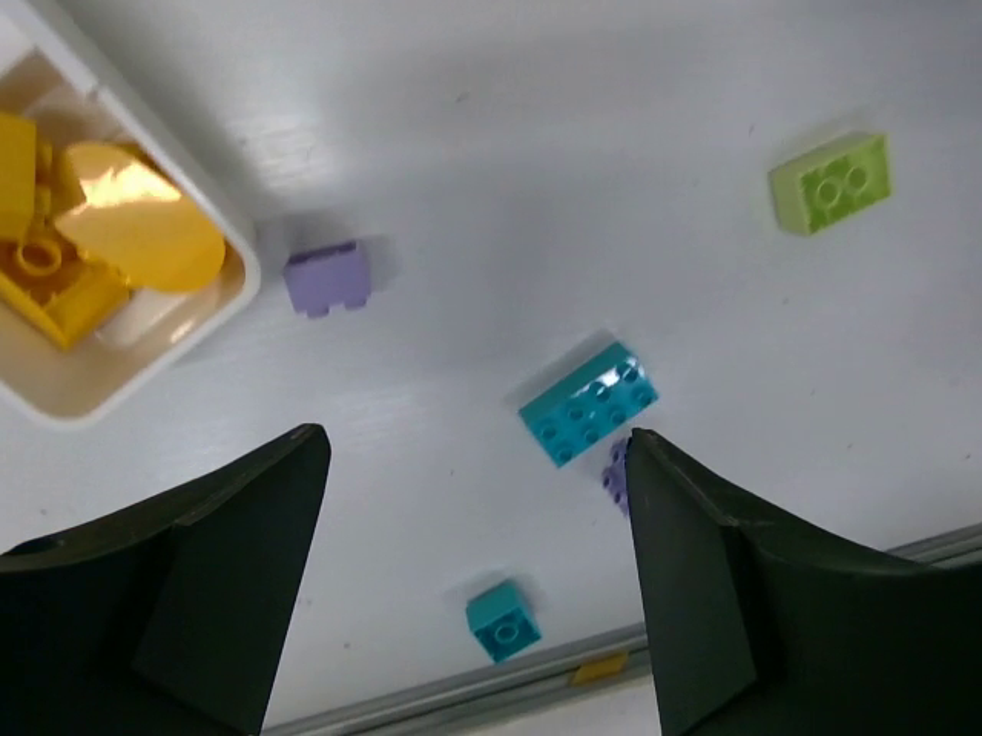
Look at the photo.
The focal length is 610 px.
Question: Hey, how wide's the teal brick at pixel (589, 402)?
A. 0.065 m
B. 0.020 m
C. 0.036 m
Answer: C

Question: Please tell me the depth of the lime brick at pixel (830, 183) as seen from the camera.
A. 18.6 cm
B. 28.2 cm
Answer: B

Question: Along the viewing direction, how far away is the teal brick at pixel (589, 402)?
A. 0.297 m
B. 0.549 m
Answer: A

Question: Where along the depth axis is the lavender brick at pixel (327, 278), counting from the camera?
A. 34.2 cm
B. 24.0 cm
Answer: B

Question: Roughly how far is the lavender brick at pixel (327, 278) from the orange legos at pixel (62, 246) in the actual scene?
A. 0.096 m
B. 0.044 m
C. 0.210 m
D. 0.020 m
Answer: A

